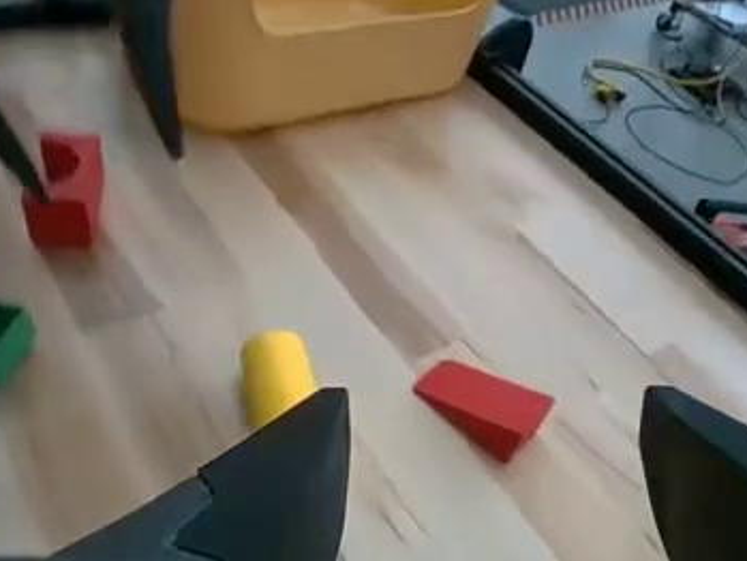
Quick one: left or right to back the gripper off from the red block @ (67, 168)?
Answer: Right
In the frame, is the cylinder right or left of the jaws?
Answer: Left
Which direction on screen, down or up, brings the cylinder to the red block @ (67, 168)?
Answer: Up
Does 10 cm of forward motion undershoot the red block @ (67, 168), in terms of where the gripper's fingertips end up? Return a boolean.
Answer: True
